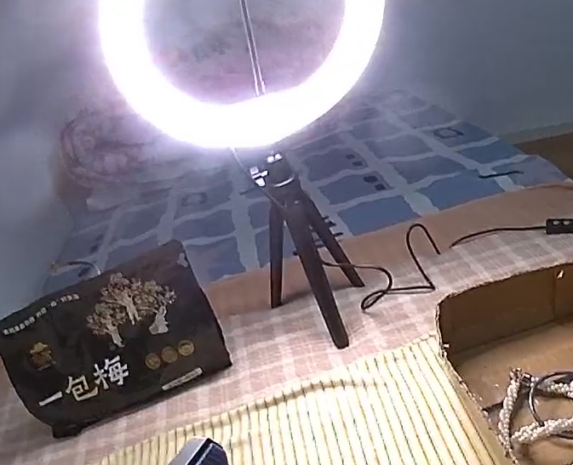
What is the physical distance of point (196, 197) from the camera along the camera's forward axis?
115.1 cm

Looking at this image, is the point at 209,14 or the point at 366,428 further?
the point at 209,14

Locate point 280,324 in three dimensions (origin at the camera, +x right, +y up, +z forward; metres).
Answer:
(-0.008, -0.105, 0.604)

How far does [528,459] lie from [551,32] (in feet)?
6.222

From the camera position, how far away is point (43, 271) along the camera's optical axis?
41.65 inches

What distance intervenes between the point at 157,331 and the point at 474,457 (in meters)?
0.332

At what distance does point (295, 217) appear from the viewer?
21.25 inches

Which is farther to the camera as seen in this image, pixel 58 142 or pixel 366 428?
pixel 58 142

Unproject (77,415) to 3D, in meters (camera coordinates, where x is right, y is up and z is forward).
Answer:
(-0.237, -0.183, 0.516)

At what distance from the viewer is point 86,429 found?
1.718 ft

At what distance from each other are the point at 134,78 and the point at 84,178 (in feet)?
2.838

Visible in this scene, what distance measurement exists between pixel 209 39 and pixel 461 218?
0.441 m

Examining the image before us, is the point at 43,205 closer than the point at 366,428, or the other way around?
the point at 366,428

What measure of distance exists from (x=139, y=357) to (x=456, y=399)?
0.322 meters

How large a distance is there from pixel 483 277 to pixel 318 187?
50.3 cm

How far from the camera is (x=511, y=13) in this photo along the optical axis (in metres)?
1.713

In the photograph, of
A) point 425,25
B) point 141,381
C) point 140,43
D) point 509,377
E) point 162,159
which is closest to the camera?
point 509,377

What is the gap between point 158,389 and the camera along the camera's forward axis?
0.533m

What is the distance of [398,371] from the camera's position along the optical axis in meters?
0.471

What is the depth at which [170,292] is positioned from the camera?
1.715ft

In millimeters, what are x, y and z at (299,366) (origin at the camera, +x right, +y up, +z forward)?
(10, -134, 519)

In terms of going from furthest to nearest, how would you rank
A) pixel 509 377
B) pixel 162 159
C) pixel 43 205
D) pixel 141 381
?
pixel 162 159, pixel 43 205, pixel 141 381, pixel 509 377

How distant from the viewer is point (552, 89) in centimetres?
184.9
